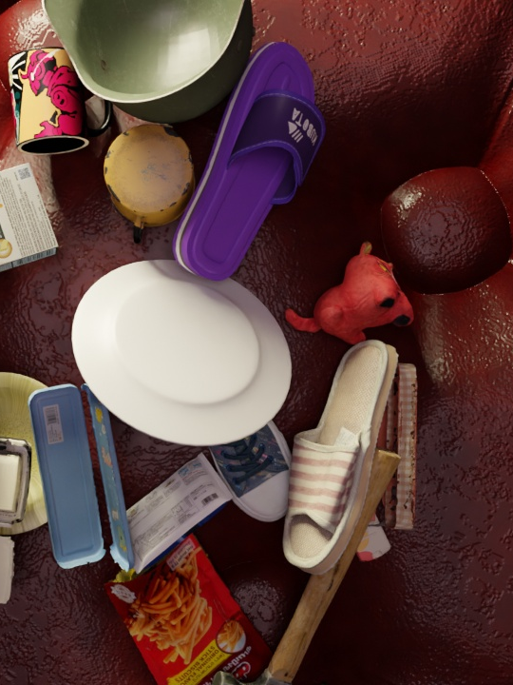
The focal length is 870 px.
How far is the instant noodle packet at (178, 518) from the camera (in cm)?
97.9
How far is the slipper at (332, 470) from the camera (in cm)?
92.9
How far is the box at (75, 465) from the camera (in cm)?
94.9
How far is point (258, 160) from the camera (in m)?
0.898
